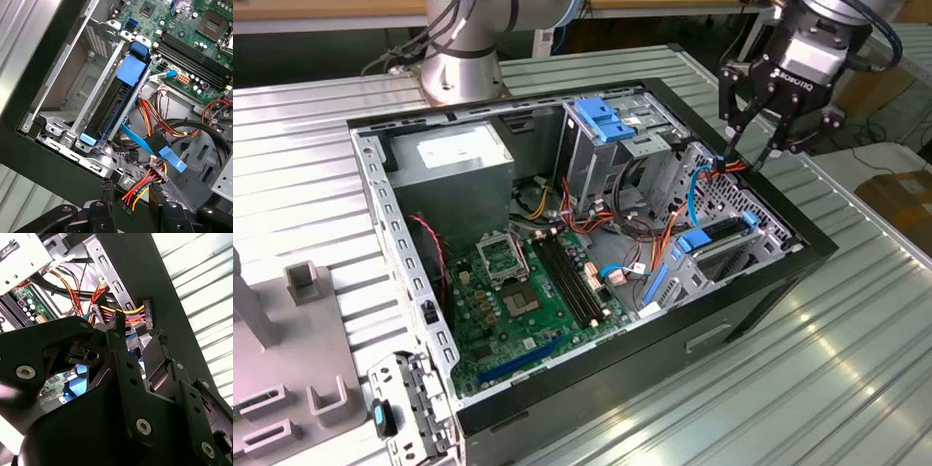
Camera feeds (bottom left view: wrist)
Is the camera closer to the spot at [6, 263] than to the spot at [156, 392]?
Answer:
Nope.
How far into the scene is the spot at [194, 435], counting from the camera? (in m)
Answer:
0.071 m.
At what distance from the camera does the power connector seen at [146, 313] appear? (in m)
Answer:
0.157 m.
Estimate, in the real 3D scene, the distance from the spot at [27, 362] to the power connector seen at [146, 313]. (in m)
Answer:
0.109 m.
